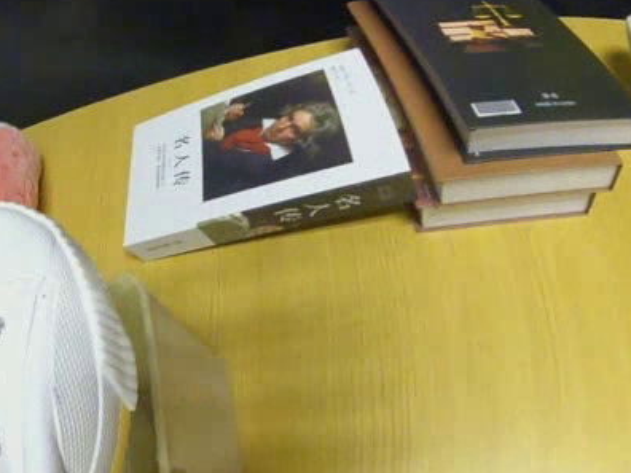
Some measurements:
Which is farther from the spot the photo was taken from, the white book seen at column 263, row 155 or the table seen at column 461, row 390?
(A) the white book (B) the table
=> A
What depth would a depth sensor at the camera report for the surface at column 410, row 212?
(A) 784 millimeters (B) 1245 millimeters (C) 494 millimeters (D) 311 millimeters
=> C
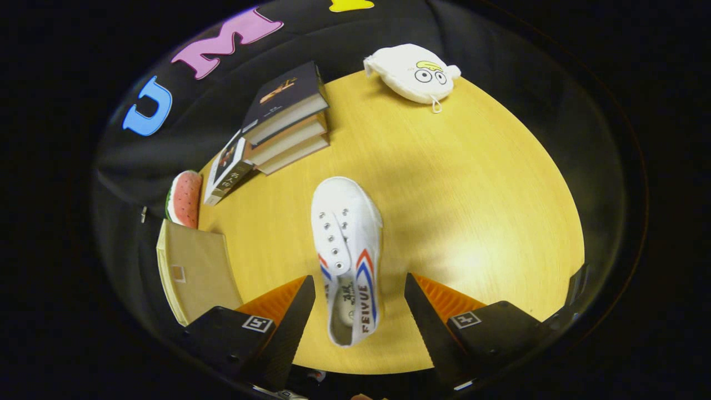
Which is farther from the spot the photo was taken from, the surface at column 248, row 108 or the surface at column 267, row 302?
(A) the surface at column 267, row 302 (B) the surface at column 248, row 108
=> B
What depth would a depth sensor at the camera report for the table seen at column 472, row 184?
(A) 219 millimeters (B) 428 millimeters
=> A
